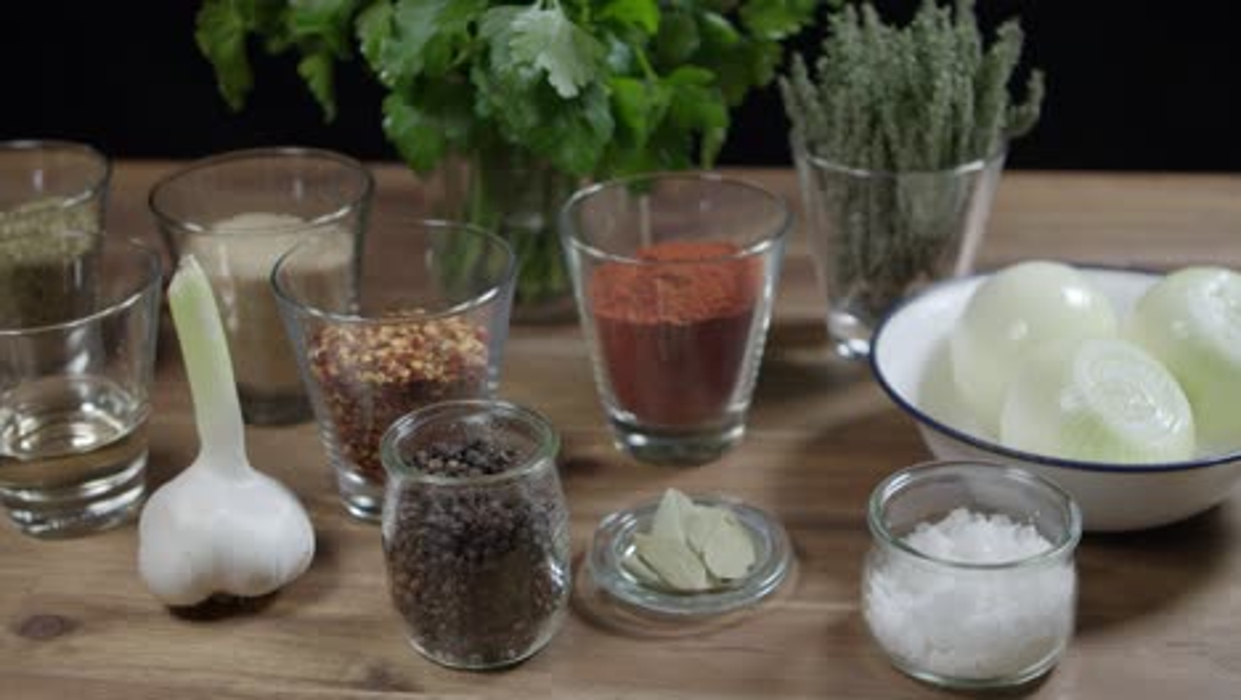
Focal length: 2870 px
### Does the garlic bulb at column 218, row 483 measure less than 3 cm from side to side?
no

